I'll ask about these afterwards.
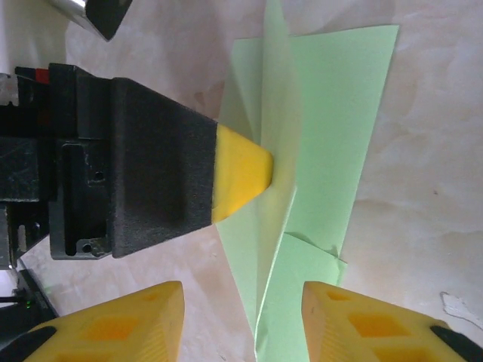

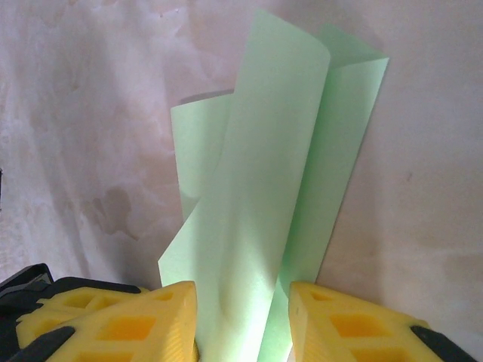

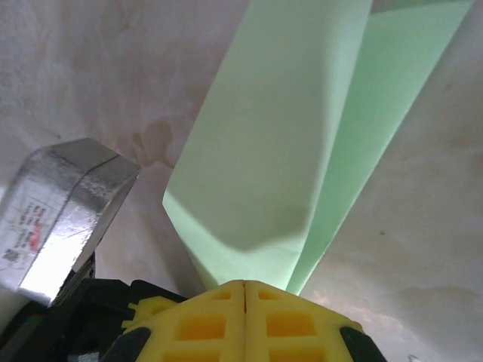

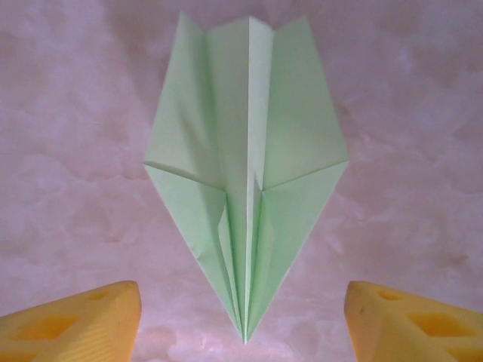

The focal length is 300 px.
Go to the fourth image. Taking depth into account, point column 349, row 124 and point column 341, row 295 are 11.6 cm apart.
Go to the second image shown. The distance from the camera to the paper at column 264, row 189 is 8.5 cm.
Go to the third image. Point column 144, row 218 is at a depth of 18.5 cm.
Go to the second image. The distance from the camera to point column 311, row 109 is 7.7 cm.
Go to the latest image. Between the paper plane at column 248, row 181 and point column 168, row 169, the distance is 5.4 cm.
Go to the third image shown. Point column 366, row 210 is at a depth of 10.0 cm.
